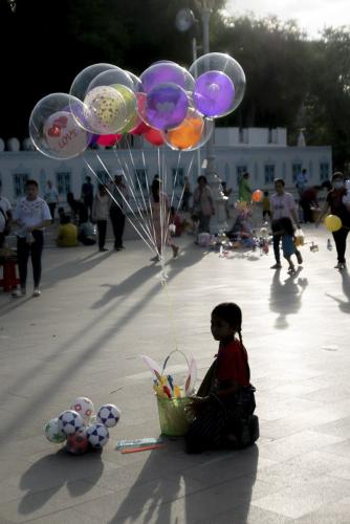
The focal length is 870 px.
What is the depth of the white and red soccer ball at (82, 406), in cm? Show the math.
Opposite edges: (75, 399), (93, 413)
True size ~ 16.2 cm
Size in the image = sqrt((93 - 75)**2 + (413 - 399)**2) = 23 px
Distance from the camera = focal length * true size / size in the image = 870 * 16.2 / 23 = 612.8 cm
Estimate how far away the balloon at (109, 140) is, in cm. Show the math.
Opposite edges: (96, 141), (121, 139)
True size ~ 29.8 cm
Size in the image = sqrt((121 - 96)**2 + (141 - 139)**2) = 25 px
Distance from the camera = focal length * true size / size in the image = 870 * 29.8 / 25 = 1037.0 cm
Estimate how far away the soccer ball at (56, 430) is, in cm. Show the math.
Opposite edges: (51, 419), (61, 443)
True size ~ 17.8 cm
Size in the image = sqrt((61 - 51)**2 + (443 - 419)**2) = 26 px
Distance from the camera = focal length * true size / size in the image = 870 * 17.8 / 26 = 595.6 cm
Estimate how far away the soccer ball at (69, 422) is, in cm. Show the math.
Opposite edges: (60, 429), (80, 414)
True size ~ 16.6 cm
Size in the image = sqrt((80 - 60)**2 + (429 - 414)**2) = 25 px
Distance from the camera = focal length * true size / size in the image = 870 * 16.6 / 25 = 577.7 cm
